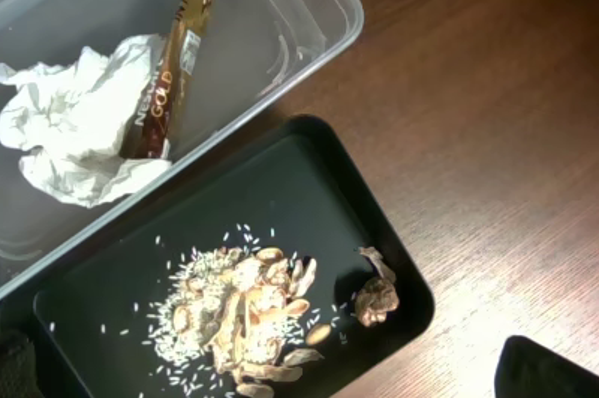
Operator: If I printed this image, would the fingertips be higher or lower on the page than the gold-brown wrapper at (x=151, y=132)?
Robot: Lower.
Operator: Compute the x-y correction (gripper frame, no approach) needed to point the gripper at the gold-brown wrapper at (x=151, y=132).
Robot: Left 7.7 cm, down 3.6 cm.
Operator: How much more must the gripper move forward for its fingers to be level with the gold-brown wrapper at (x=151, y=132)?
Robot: 24.3 cm.
